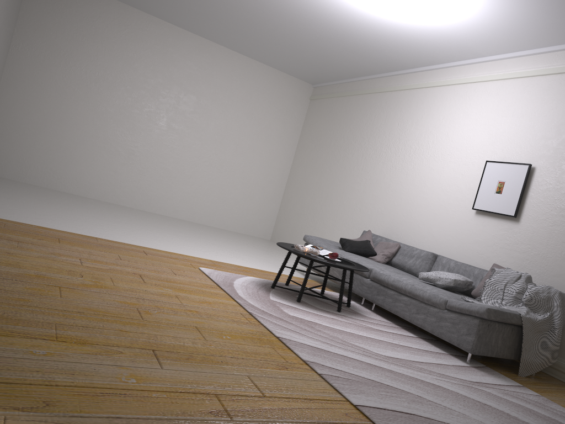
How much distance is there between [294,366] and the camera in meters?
2.71

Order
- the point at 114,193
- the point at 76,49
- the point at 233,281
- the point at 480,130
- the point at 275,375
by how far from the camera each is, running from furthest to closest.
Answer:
the point at 114,193
the point at 76,49
the point at 480,130
the point at 233,281
the point at 275,375

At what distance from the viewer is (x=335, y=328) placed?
383 cm

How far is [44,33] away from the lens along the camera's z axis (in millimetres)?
7490

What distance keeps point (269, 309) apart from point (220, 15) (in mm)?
5058

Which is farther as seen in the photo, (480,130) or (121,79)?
(121,79)

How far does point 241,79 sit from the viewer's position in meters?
9.05

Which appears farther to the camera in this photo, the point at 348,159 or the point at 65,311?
the point at 348,159

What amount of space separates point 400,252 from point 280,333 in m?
3.05

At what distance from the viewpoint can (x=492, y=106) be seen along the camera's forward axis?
5732mm

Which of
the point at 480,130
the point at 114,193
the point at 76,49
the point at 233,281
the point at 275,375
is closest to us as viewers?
the point at 275,375

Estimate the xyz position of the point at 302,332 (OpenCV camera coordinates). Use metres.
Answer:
(0.00, 0.84, 3.43)

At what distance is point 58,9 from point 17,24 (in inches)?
24.8

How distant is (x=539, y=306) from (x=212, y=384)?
10.5ft

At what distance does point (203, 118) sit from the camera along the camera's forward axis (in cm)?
883

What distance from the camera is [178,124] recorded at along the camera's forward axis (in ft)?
28.3

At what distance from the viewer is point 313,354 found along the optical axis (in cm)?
299

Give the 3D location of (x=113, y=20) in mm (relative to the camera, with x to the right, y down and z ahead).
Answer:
(-3047, -3104, 7914)

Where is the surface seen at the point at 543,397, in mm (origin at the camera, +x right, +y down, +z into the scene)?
(1754, 1339, 3546)

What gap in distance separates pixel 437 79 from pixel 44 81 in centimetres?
592

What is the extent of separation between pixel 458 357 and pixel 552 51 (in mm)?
3408

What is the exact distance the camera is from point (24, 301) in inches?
99.3

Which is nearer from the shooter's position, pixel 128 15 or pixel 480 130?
pixel 480 130
